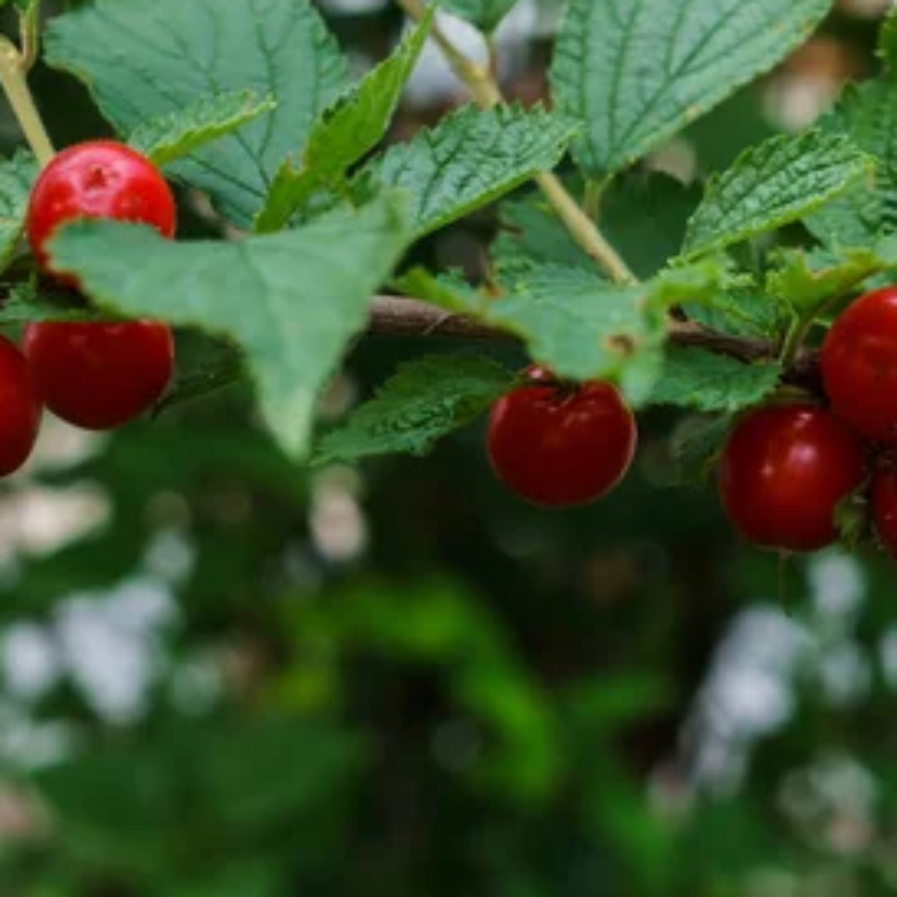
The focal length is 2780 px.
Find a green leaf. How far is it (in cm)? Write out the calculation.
Location: (251, 297)
Edge pixels: (54, 261), (366, 313)
Size in pixels = √((366 − 54)² + (313 − 261)²) = 316 px
Actual size ≈ 2.1 cm
Depth = focal length × actual size ÷ size in pixels = 2780 × 2.1 ÷ 316 = 18.5 cm
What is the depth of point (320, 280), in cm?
18.5
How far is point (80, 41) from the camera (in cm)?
24.7
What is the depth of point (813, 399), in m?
0.23
